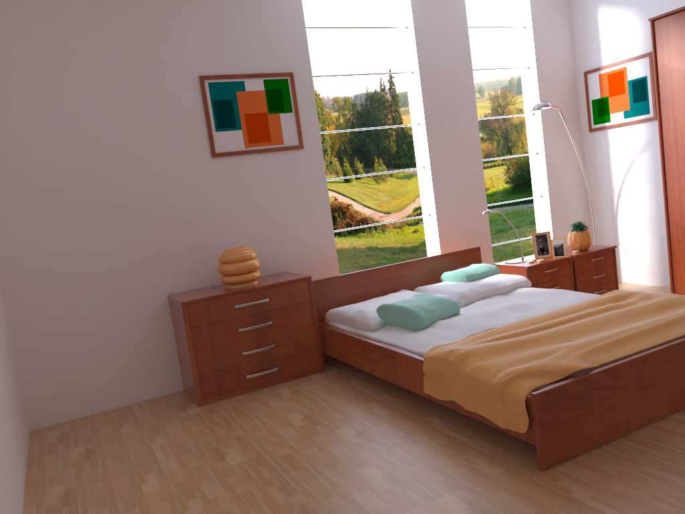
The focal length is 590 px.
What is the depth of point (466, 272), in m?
4.111
